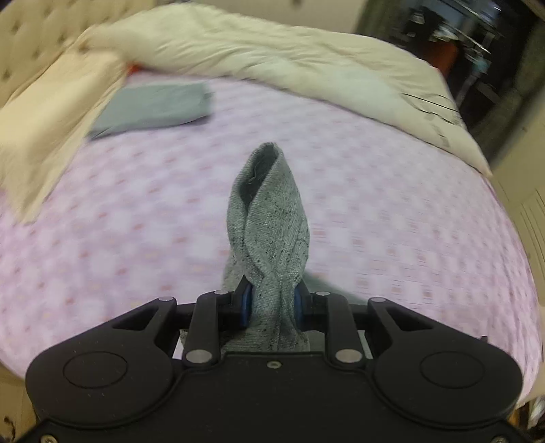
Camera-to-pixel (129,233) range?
about 14.9in
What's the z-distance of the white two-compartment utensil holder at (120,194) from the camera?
I can't find the white two-compartment utensil holder in this picture.
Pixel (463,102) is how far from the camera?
about 70.4in
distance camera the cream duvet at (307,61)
about 34.2in
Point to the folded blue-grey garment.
(153,109)
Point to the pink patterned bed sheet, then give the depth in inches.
(391,190), 25.2in
